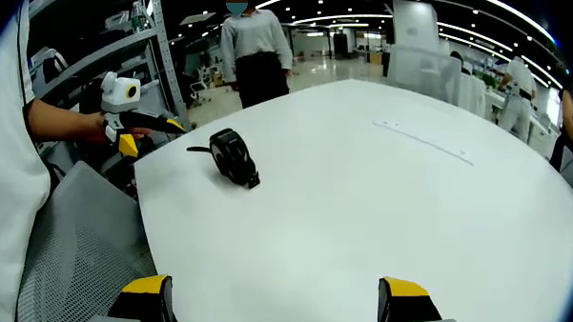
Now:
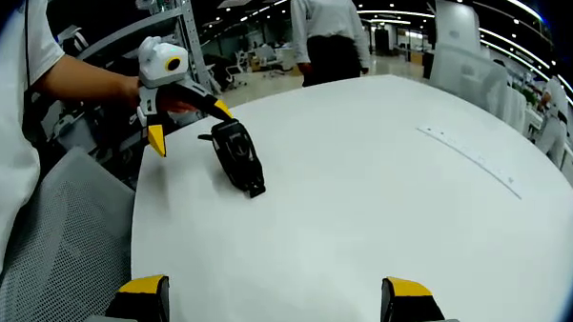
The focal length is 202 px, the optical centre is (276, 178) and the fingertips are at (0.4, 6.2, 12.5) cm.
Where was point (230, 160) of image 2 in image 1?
[229, 161]
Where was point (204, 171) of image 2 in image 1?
[202, 175]
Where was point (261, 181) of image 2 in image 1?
[256, 176]
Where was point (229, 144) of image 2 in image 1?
[229, 147]
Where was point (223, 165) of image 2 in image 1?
[220, 167]
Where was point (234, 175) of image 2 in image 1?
[233, 172]
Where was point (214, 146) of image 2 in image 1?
[213, 152]
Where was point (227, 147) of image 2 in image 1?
[227, 150]
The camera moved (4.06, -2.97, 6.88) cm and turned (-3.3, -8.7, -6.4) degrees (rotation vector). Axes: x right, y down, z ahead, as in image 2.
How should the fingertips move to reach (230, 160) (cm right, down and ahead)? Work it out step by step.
In image 1: (229, 161)
Lens distortion: small
Without the rotation = (229, 161) rotated by (3.3, 8.7, 6.4) degrees = (263, 146)
Disparity in x = 263 - 230 = 33 px
Pixels from centre = 263 - 276 = -13 px
Depth = (focal length * move right - pixels from centre * move ahead) / disparity = (202 * 4.06 - (-13) * 6.88) / 33 = (820.12 - (-89.44)) / 33 = 909.56 / 33 = 27.6 cm
Right of the camera = (x - centre x) * depth / focal length = (230 - 276) * 27.6 / 202 = -6.3 cm
Down from the camera = (y - centre y) * depth / focal length = (160 - 178) * 27.6 / 202 = -2.5 cm
From the fingertips = (right, down, depth) - fingertips = (-6.3, -2.5, 27.6) - (0.4, 6.2, 12.5) = (-6.7, -8.7, 15.1) cm
Is that point where the fingertips would close? no
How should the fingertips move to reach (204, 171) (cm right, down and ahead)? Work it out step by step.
In image 1: (202, 175)
Lens distortion: small
Without the rotation = (202, 175) rotated by (3.3, 8.7, 6.4) degrees = (236, 157)
Disparity in x = 236 - 204 = 32 px
Pixels from centre = 236 - 276 = -40 px
Depth = (focal length * move right - pixels from centre * move ahead) / disparity = (202 * 4.06 - (-40) * 6.88) / 32 = (820.12 - (-275.2)) / 32 = 1095.32 / 32 = 34.2 cm
Right of the camera ≈ -12.6 cm
Down from the camera ≈ -1.2 cm
From the fingertips = (right, down, depth) - fingertips = (-12.6, -1.2, 34.2) - (0.4, 6.2, 12.5) = (-13.0, -7.4, 21.7) cm
Is that point where the fingertips would close? no
